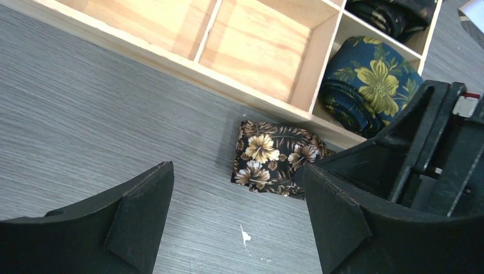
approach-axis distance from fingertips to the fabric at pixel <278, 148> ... 5 cm
